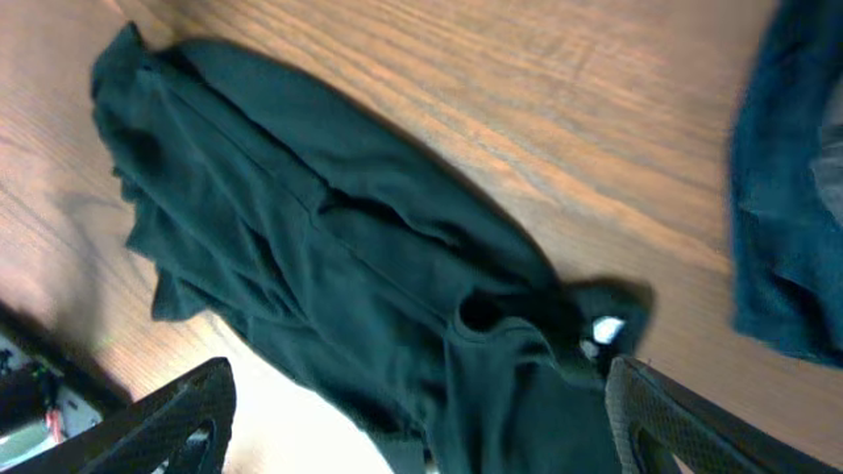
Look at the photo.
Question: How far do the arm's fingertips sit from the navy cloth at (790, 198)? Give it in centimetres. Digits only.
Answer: 24.2

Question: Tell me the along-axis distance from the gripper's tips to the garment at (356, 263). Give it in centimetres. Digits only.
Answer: 21.1

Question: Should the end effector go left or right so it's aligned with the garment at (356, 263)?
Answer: left

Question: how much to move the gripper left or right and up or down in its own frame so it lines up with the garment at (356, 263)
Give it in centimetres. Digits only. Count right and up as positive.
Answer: (-4.7, -8.2)

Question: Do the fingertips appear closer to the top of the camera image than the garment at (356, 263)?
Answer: no

